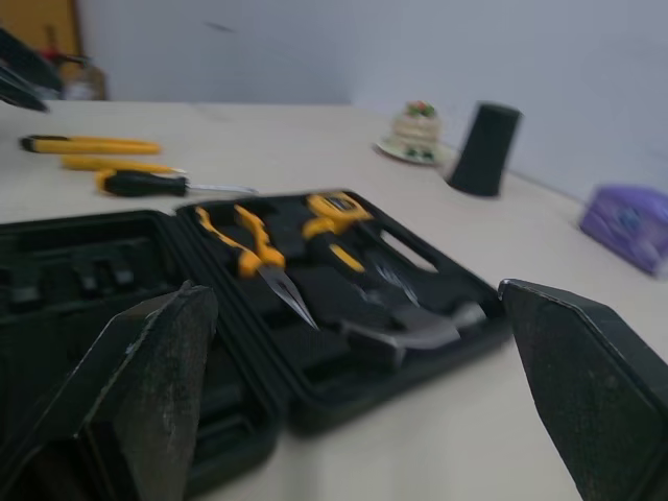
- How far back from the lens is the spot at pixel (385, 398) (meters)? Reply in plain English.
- Looking through the camera, the spot at pixel (385, 398) is about 0.225 meters away.
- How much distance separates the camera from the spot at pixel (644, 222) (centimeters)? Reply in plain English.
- Measured from the camera, the spot at pixel (644, 222) is 47.5 centimeters away.
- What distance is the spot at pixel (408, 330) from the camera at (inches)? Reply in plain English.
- Along the camera's viewing axis, the spot at pixel (408, 330) is 10.6 inches out.
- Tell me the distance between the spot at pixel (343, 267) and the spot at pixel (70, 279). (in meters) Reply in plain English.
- Taking depth into account, the spot at pixel (343, 267) and the spot at pixel (70, 279) are 0.184 meters apart.
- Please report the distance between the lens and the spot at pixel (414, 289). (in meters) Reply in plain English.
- The spot at pixel (414, 289) is at a depth of 0.313 meters.
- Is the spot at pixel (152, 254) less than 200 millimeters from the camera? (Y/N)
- N
